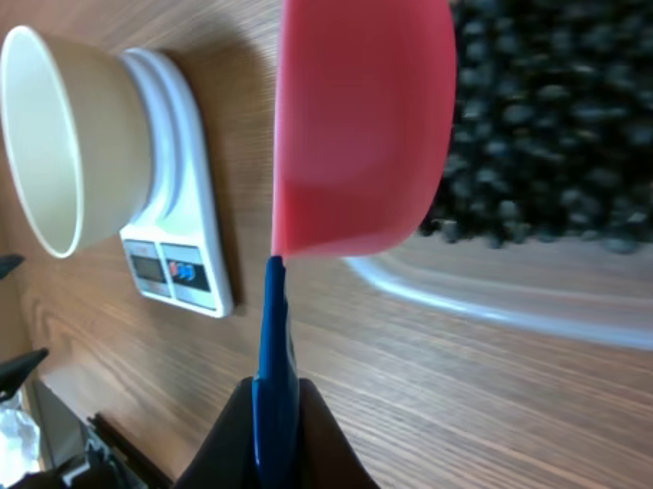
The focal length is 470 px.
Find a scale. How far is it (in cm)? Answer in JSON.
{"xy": [171, 236], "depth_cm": 38.5}
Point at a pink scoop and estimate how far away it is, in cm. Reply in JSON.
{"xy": [367, 47], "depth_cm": 10.0}
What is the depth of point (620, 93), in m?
0.140
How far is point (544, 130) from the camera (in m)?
0.153
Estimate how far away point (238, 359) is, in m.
0.394
